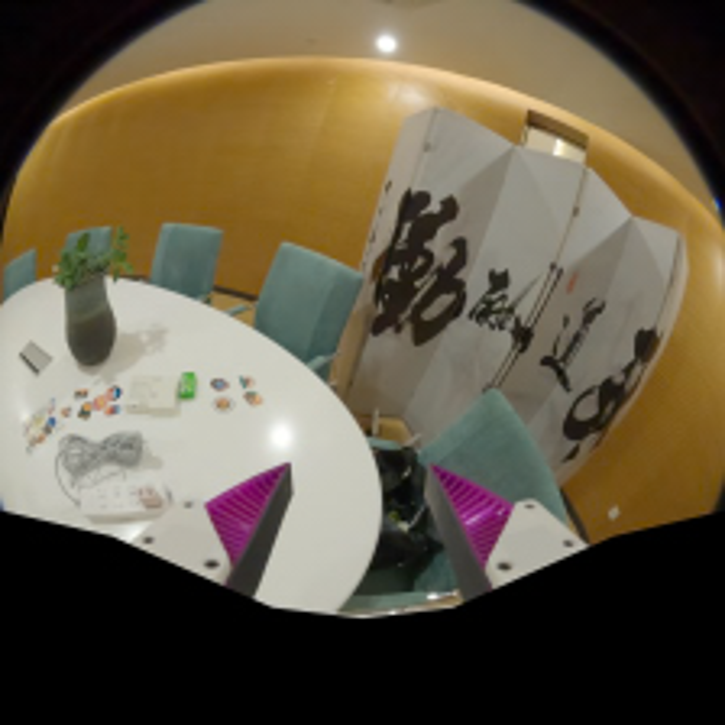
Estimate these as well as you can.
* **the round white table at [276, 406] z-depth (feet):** 2.4
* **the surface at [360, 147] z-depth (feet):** 6.0
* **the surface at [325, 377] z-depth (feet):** 4.2
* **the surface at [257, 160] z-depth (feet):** 6.4
